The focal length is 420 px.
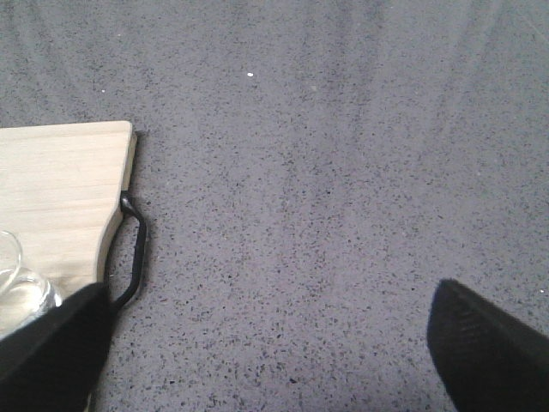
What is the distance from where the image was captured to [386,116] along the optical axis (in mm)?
412

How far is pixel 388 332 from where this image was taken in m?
0.27

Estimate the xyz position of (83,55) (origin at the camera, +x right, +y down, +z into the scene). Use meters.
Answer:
(-0.221, -0.161, 0.481)

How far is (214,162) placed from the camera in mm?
371

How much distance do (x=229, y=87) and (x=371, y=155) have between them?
16.9 centimetres

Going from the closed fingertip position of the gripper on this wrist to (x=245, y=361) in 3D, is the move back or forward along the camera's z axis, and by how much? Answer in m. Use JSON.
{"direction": "forward", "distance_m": 0.143}

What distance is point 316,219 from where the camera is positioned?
331 mm

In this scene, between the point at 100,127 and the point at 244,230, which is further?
the point at 100,127

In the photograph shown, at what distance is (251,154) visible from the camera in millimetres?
377

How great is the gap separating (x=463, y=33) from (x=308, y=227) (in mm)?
350

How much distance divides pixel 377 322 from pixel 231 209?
0.14 metres

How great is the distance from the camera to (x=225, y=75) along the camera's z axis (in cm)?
45.7

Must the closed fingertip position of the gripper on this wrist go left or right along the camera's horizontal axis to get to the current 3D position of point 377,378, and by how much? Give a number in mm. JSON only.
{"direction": "right", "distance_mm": 59}

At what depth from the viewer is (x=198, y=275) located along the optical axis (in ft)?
0.98

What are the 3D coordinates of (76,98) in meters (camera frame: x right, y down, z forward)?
(-0.205, -0.100, 0.431)

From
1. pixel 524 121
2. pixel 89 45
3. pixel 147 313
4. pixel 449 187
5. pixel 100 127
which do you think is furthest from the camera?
pixel 89 45

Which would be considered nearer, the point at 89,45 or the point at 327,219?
the point at 327,219

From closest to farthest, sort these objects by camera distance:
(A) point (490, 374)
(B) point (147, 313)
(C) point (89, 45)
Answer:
(A) point (490, 374), (B) point (147, 313), (C) point (89, 45)

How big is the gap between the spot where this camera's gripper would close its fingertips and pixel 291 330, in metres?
0.17

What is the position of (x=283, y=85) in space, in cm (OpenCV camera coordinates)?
(0.6, -11.8, 44.5)

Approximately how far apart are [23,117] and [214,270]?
0.872 feet

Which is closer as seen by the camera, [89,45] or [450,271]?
[450,271]

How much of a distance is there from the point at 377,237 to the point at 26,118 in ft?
1.15

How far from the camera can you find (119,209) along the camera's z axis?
0.32 m

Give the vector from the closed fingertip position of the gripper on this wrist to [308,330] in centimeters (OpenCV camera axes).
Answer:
(1.9, 5.4, 15.6)

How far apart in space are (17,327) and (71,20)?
42.4 centimetres

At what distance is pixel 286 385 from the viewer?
0.25 m
